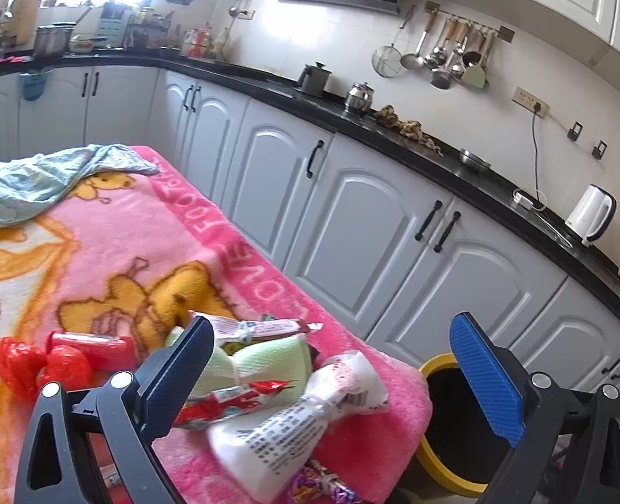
Which is closest to the camera between the point at (199,308) and the point at (184,252)?
=> the point at (199,308)
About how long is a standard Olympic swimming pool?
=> It is 50 metres long.
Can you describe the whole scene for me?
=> A two-jawed gripper with blue pads is held over a pink patterned blanket with colourful wrappers lying on it. Behind it is a kitchen with pale cabinets and a dark countertop, where a kettle and some pots stand. Ladles and strainers hang on the wall, and a yellow-rimmed bin is on the floor.
What's the distance from my viewpoint to the point at (185,190)?
=> 49.5 cm
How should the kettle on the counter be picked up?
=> Hold it by its handle and keep it upright, in case there is hot water inside.
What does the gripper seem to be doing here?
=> Clearing up wrappers
Which has the lower depth value, the white wrapper @ (295,432) or the pink blanket @ (253,262)?
=> the white wrapper
